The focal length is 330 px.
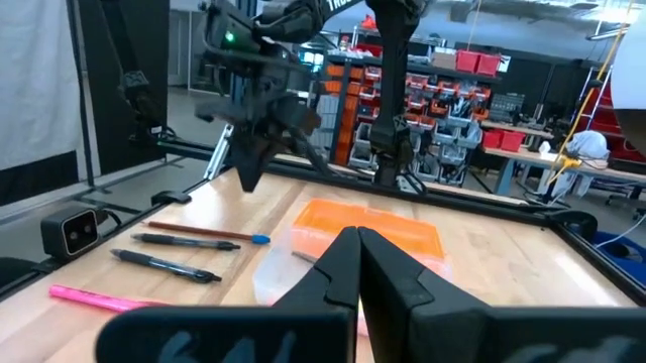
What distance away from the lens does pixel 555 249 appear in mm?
578

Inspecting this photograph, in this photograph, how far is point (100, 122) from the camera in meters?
2.310

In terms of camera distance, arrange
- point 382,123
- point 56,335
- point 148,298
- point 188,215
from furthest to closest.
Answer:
point 382,123 > point 188,215 > point 148,298 > point 56,335

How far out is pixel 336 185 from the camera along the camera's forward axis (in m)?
0.731

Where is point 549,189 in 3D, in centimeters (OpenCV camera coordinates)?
(210.2, 5.9, 301.8)

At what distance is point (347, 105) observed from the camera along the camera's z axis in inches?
100.80

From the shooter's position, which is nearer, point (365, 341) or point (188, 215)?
point (365, 341)

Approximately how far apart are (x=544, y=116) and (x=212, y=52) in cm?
396.2

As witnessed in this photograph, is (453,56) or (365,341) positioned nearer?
(365,341)

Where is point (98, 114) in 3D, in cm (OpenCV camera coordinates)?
(-160.1, -48.3, 227.9)

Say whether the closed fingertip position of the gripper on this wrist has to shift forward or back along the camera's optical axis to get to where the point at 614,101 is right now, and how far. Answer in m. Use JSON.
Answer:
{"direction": "forward", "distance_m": 0.164}

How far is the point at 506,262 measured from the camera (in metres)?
0.507

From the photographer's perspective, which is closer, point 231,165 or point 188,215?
point 188,215

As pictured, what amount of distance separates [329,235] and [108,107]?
2539 millimetres

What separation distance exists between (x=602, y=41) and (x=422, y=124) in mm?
3056

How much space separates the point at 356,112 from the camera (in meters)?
2.524

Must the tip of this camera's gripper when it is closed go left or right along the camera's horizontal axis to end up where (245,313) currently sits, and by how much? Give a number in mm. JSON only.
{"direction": "left", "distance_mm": 19}

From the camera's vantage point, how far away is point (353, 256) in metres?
0.081

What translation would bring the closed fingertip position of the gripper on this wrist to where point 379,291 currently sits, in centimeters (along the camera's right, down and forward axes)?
(0.2, 0.7, -3.2)

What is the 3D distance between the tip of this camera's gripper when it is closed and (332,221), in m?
0.417

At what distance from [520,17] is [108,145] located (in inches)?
173.97

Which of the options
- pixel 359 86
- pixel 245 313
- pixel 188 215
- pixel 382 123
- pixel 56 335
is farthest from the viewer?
pixel 359 86

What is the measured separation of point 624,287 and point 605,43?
437.4 centimetres

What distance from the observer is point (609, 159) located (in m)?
2.277

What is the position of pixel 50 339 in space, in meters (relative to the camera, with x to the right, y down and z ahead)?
(-0.228, 0.131, 0.269)

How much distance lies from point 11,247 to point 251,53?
2076mm

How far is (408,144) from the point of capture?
703 mm
